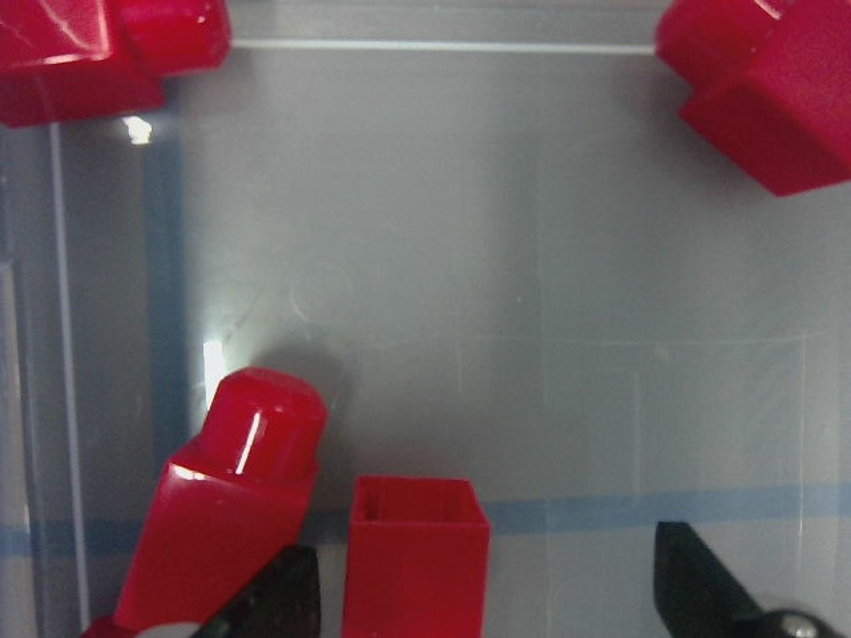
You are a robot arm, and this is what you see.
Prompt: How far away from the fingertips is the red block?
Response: 0.031 metres

